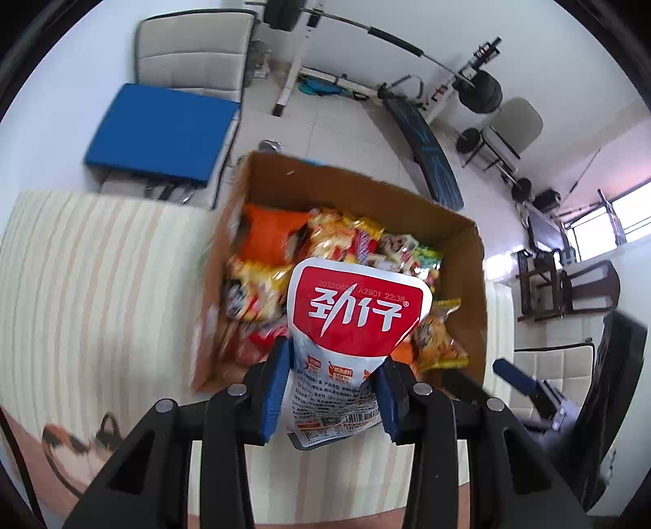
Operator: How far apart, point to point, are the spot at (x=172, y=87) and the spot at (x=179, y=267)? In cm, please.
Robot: About 70.0 cm.
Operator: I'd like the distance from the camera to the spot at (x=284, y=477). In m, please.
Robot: 0.252 m, roughly.
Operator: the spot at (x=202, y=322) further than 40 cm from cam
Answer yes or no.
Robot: No
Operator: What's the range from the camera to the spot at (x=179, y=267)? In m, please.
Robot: About 0.280 m.
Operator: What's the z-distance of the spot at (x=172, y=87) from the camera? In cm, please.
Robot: I'd estimate 50.7 cm.
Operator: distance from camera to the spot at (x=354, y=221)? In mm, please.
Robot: Estimated at 330 mm.
